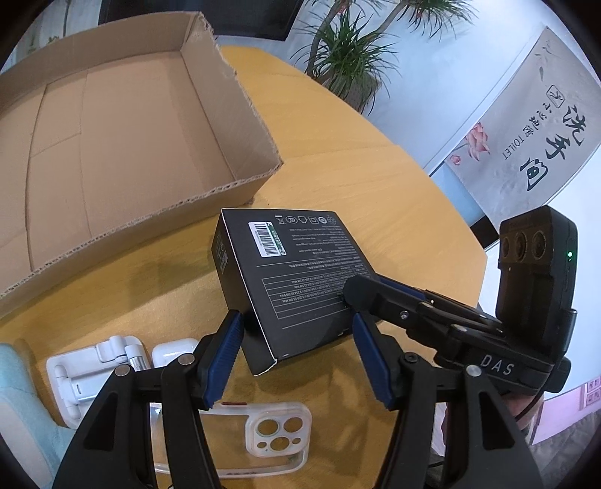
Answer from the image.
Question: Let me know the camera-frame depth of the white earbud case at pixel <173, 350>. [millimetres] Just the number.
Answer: 148

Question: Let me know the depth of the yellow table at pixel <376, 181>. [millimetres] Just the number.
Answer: 412

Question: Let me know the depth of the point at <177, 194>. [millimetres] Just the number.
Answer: 220

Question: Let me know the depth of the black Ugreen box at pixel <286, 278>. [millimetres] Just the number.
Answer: 144

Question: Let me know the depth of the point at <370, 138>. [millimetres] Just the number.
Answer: 519

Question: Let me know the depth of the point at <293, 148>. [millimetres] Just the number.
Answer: 368

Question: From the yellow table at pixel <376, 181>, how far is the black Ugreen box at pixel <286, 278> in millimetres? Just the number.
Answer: 345

